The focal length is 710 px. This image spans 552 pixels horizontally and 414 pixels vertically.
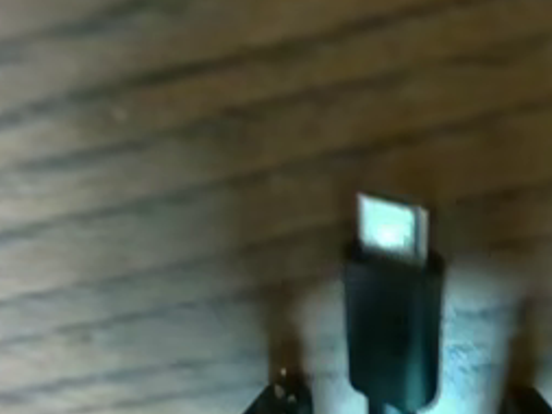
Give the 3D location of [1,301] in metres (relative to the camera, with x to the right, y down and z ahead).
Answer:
(-0.034, 0.012, 0.100)

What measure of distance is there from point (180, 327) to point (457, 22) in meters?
0.05

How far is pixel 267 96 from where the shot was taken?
3.11 inches

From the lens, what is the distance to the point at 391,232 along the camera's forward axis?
3.23 inches

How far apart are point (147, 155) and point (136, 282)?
18mm

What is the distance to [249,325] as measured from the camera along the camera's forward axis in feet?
0.31

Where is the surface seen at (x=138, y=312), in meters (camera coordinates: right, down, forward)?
(-0.017, 0.013, 0.096)

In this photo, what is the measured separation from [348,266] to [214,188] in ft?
0.06

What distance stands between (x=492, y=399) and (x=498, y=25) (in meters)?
0.05

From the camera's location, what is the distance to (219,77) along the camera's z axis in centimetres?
7.9

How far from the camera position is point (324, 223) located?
85mm

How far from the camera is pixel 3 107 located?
8.6 centimetres

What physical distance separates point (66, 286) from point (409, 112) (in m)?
0.05

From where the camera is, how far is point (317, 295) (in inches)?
3.54

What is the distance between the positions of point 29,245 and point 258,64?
0.04 m

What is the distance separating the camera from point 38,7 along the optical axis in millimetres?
80

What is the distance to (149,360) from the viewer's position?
100mm

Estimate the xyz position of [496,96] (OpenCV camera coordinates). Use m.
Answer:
(0.024, -0.012, 0.073)
